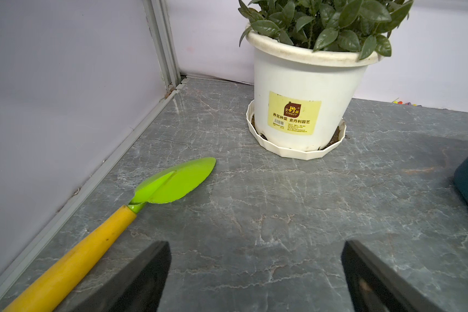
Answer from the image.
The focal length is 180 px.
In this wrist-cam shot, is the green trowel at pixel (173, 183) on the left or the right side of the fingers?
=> Left
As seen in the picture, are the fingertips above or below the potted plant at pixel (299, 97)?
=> Below
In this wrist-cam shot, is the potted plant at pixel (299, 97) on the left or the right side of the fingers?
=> Right
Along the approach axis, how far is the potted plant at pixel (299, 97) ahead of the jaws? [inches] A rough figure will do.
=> Approx. 6 inches
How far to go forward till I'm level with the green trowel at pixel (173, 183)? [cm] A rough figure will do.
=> Approx. 11 centimetres
